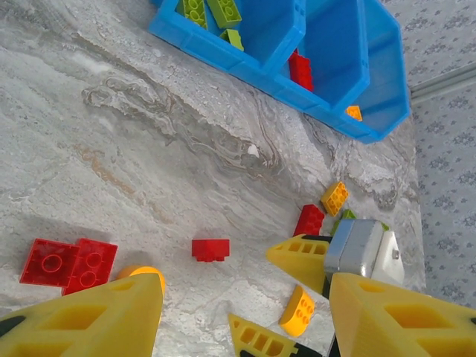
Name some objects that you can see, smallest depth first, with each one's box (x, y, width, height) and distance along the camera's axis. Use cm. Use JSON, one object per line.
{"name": "red toy brick", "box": [19, 239, 61, 48], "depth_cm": 21.7}
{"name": "red toy brick", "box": [62, 238, 56, 57], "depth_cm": 25.1}
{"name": "red toy brick", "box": [192, 239, 38, 24], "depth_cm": 31.6}
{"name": "green toy brick", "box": [219, 29, 25, 22], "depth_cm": 38.9}
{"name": "orange toy brick", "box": [279, 286, 36, 51], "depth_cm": 39.3}
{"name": "blue plastic divided bin", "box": [149, 0, 260, 143], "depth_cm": 46.0}
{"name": "red toy brick", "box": [289, 50, 25, 41], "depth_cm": 49.5}
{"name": "orange toy brick", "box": [321, 181, 28, 35], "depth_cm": 49.7}
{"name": "orange toy brick", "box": [346, 106, 16, 15], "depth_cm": 57.8}

